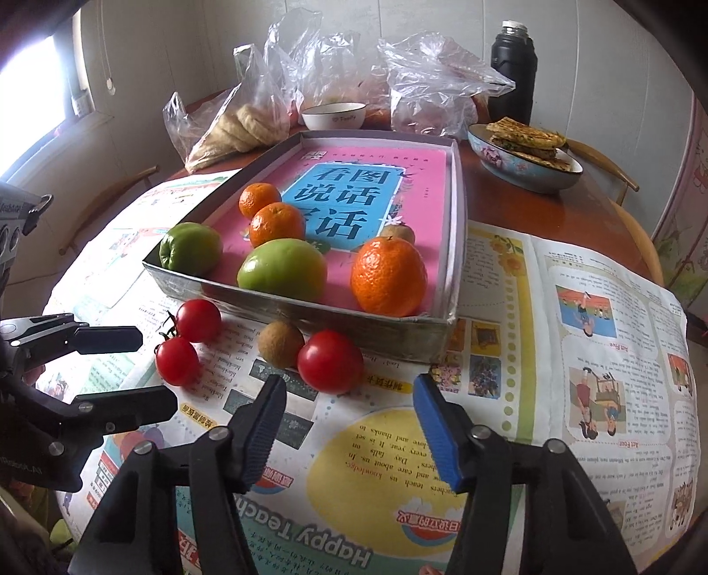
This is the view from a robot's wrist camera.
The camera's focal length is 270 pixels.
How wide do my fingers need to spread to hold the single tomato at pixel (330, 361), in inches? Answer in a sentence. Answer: Measured across, the single tomato at pixel (330, 361) comes to 1.3 in.
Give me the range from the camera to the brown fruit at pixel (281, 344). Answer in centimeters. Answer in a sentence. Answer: The brown fruit at pixel (281, 344) sits 13.3 cm from the camera.
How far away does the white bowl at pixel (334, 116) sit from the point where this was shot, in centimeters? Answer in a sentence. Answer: The white bowl at pixel (334, 116) has a depth from the camera of 35.5 cm.
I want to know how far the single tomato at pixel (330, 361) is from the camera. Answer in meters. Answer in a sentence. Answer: The depth of the single tomato at pixel (330, 361) is 0.122 m.
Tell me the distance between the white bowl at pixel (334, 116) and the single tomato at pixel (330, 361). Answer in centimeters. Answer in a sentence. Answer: In the real scene, the white bowl at pixel (334, 116) and the single tomato at pixel (330, 361) are separated by 40.6 cm, point to point.
